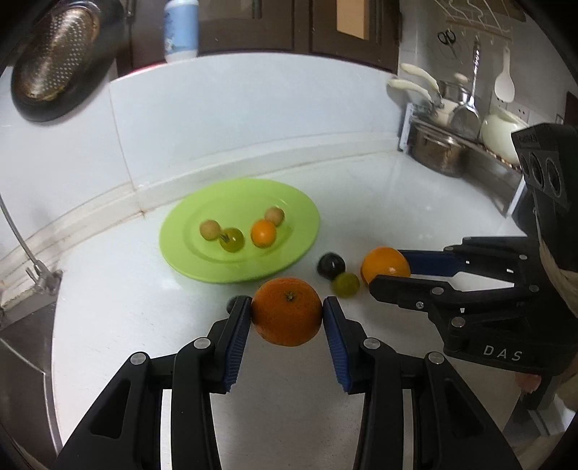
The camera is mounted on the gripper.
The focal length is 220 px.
Which is closer to where the photo was taken from, the spot at pixel (229, 431) or the spot at pixel (302, 364)?
[1] the spot at pixel (302, 364)
[2] the spot at pixel (229, 431)
[2]

camera to the spot at pixel (385, 112) distance pls
[1] 48.7 cm
[2] 102.1 cm
[1]

Seen from the camera, which is farther off, the spot at pixel (325, 68) or the spot at pixel (242, 419)?
[1] the spot at pixel (325, 68)
[2] the spot at pixel (242, 419)
[1]

Work out how far the spot at pixel (433, 93) is from the camera's viewpoint.
[1] 40.1 cm
[2] 23.6 cm
[1]

Check: the spot at pixel (128, 231) nearer than 60 cm to camera?
[1] Yes
[2] No
[1]

